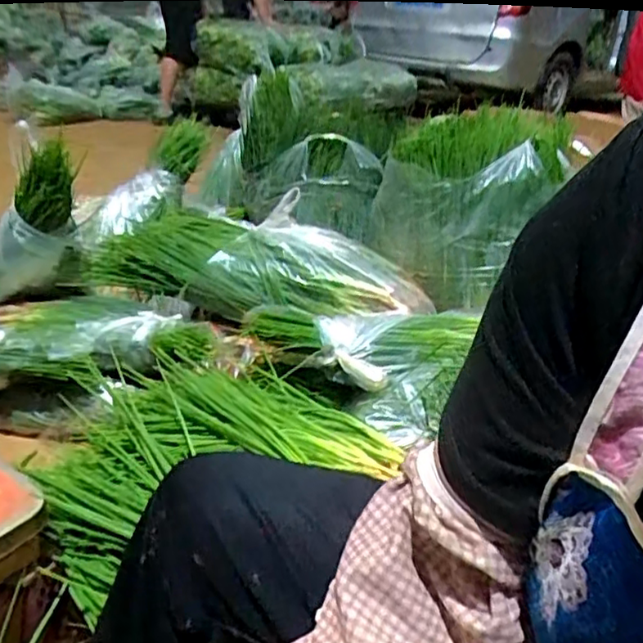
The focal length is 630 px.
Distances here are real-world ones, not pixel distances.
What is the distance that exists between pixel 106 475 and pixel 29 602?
0.17 m

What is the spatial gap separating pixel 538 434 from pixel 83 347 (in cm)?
95.4

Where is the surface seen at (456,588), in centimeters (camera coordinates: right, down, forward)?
(7.1, 14.0, 32.9)

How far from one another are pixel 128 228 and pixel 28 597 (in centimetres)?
76.7

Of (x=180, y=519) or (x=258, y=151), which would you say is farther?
(x=258, y=151)

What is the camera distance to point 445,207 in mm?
1267

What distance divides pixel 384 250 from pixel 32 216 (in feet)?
2.31

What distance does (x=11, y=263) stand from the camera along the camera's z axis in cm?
122.4

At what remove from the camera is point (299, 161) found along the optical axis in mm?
1481

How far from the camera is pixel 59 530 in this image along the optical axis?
0.78 m

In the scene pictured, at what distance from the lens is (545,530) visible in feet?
0.92

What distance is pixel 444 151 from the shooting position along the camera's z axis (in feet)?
4.13

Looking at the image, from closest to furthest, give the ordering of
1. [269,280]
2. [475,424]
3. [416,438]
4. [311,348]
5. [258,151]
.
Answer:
[475,424], [416,438], [311,348], [269,280], [258,151]

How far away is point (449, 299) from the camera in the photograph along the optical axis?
1311mm

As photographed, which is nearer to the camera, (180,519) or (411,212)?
(180,519)

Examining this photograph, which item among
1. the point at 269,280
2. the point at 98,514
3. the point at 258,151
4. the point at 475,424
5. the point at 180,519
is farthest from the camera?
the point at 258,151

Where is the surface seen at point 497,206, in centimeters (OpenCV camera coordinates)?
(35.0, -22.8, 124.1)

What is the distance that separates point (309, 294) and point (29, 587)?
667 mm

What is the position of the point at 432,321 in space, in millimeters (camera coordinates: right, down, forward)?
(200, -1, 1128)

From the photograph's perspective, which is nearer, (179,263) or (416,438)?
(416,438)

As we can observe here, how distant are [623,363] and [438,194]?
1074mm

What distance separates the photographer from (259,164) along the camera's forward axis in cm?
155.0

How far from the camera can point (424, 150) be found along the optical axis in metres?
1.26
